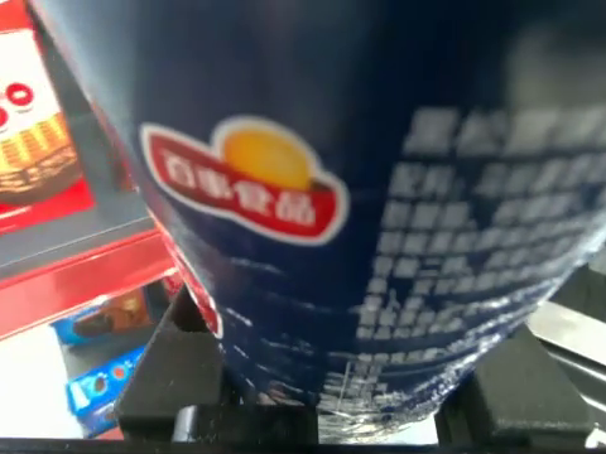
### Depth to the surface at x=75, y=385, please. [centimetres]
Estimated at 50.9 cm.

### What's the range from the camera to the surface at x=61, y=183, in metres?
I'd estimate 0.271 m.

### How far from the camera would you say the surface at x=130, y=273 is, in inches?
Roughly 11.8 in from the viewpoint.

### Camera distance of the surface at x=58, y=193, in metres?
Around 0.274 m.

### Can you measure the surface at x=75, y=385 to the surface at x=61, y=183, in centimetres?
Roughly 35.4 cm.

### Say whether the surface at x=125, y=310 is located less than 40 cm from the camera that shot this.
no

